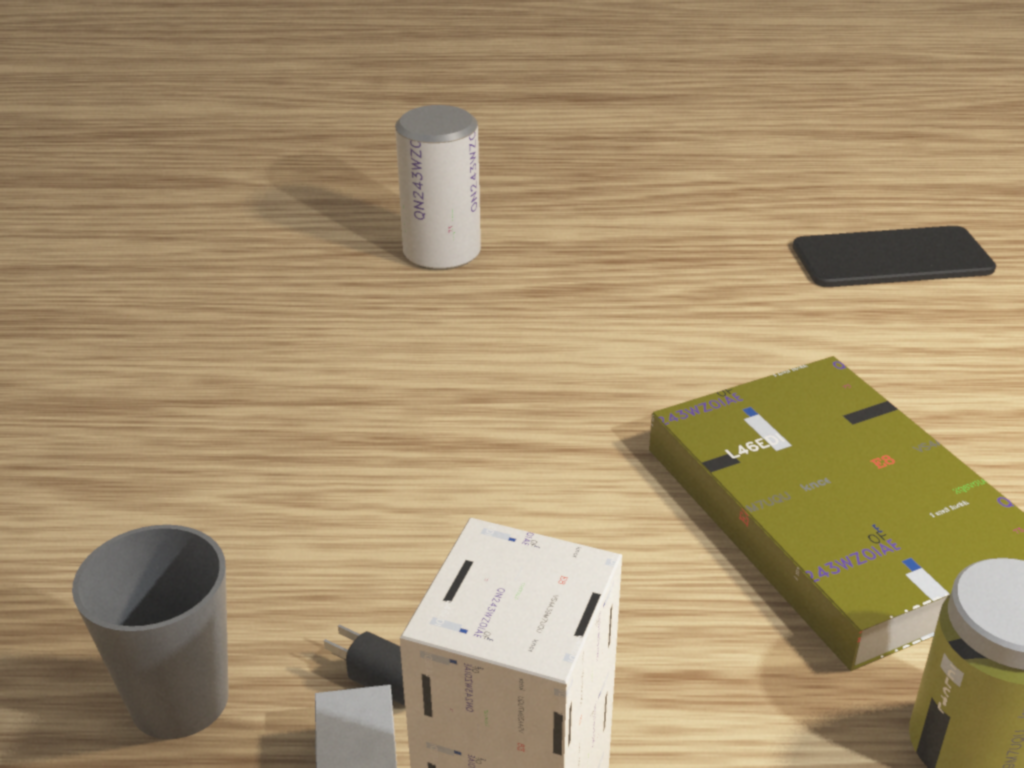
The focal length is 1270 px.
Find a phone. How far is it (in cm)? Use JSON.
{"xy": [892, 256], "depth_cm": 105.9}
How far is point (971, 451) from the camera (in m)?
0.864
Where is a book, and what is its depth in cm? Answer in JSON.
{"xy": [837, 502], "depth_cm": 77.3}
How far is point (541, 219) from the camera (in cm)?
113.1
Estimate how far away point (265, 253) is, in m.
1.085
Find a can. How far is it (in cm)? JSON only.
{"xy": [439, 186], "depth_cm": 101.1}
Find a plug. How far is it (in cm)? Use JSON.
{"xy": [371, 661], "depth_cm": 68.2}
